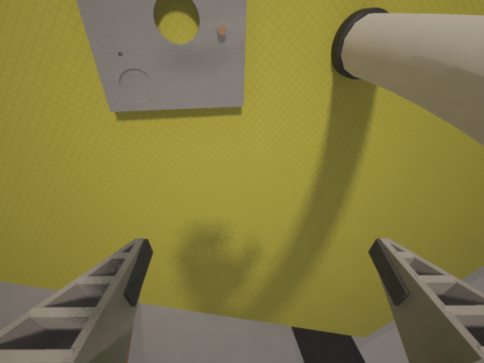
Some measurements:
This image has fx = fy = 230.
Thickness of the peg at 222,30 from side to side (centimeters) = 1.0 centimetres
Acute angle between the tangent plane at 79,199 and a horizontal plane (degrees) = 0 degrees
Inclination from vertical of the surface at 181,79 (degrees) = 90 degrees
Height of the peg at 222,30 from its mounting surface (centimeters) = 1.0 centimetres
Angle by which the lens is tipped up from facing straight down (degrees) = 37 degrees
